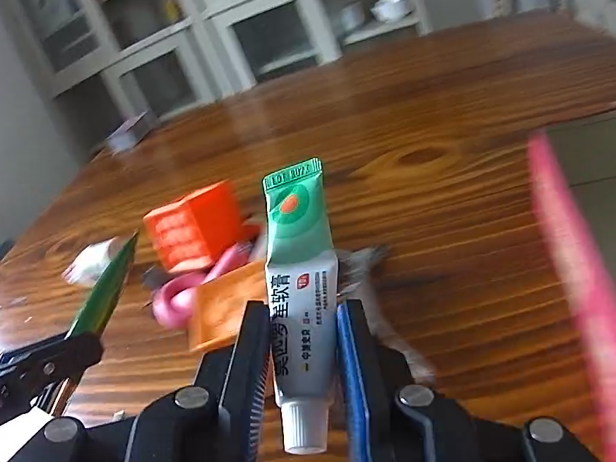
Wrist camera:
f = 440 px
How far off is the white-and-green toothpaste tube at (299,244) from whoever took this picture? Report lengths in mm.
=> 136 millimetres.
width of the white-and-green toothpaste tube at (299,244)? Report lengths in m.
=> Somewhere near 0.018 metres.
